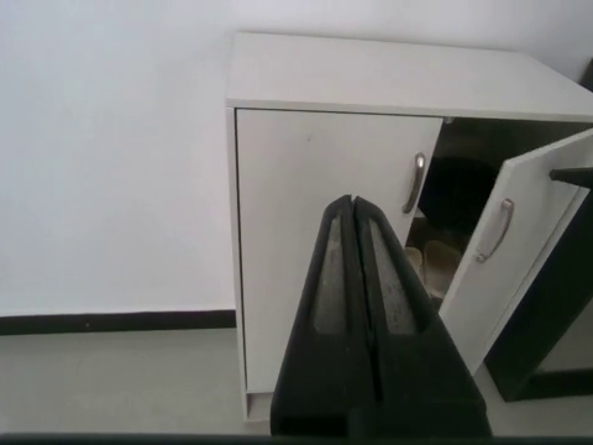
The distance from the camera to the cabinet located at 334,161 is 368 millimetres.
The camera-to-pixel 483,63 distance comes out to 473 millimetres.
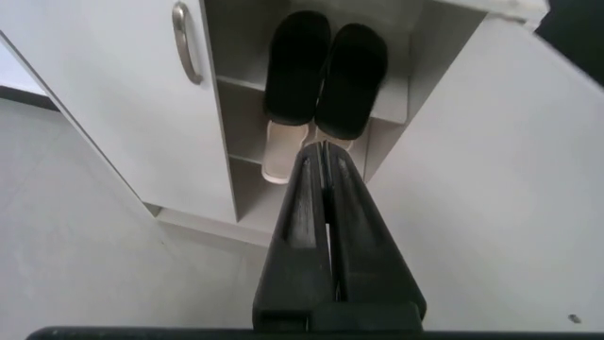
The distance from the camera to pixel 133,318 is 635 millimetres.
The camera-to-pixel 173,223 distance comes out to 729 millimetres.
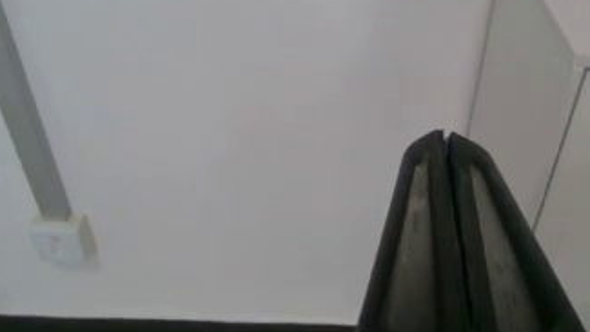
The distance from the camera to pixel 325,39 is 543 millimetres.
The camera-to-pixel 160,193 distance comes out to 669 millimetres.
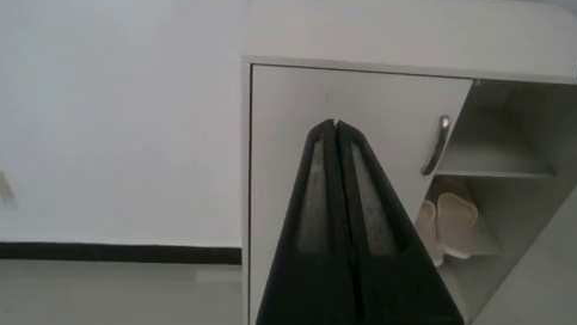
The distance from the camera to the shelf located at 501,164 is 478 millimetres.
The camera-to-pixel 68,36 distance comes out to 505 millimetres.
